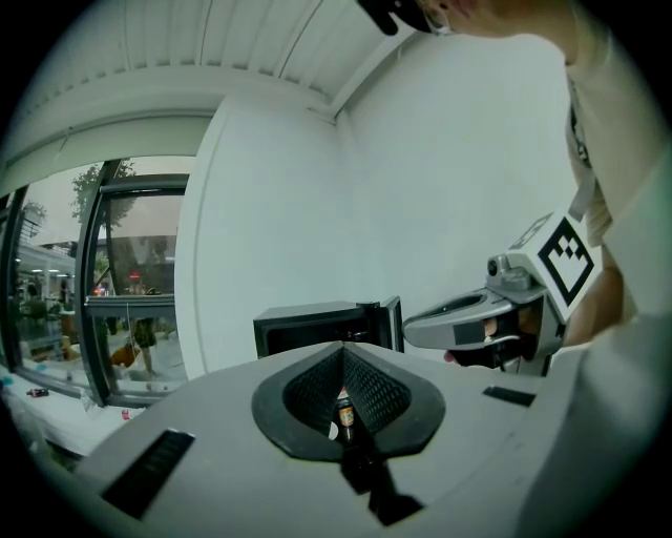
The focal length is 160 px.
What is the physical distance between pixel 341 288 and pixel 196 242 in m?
0.784

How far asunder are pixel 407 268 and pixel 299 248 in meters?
0.568

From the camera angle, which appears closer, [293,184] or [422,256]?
[422,256]

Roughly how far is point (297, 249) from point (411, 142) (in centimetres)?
84.4

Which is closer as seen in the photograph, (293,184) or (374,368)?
(374,368)

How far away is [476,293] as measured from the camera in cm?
15.4

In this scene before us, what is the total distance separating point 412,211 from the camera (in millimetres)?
709

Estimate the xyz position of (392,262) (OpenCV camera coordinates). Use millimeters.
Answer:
(273, -36, 804)

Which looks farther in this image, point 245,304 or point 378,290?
point 378,290

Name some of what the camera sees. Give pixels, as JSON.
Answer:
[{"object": "small bottle", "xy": [343, 412]}, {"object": "fridge", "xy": [326, 324]}]

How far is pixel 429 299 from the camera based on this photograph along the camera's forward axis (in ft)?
2.133

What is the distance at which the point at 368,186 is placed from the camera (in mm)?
909

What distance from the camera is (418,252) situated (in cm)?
69.5

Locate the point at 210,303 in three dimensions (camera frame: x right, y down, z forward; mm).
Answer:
(-556, 147, 563)

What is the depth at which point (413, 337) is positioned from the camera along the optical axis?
0.469ft

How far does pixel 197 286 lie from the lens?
539 millimetres

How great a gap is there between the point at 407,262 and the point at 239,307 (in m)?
0.814

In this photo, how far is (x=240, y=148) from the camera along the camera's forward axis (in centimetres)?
68.8
